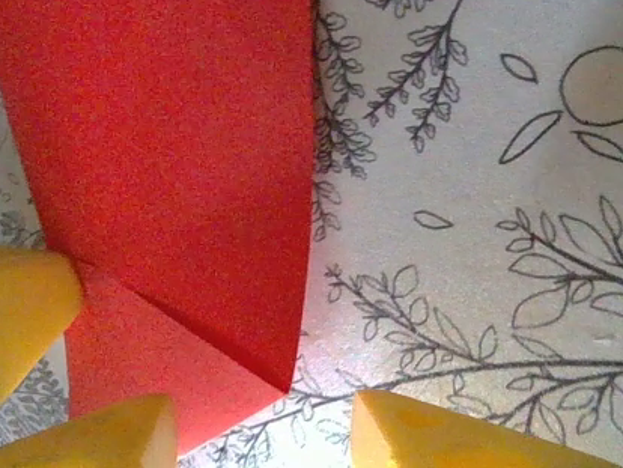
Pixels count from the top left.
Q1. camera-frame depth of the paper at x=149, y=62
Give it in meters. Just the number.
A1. 0.105

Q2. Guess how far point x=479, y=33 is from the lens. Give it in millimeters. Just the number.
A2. 72

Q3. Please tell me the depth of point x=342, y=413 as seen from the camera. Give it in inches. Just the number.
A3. 4.3

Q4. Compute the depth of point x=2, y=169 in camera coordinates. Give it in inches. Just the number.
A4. 6.5

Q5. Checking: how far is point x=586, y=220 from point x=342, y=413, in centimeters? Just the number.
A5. 5.7

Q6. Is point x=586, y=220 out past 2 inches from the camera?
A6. yes

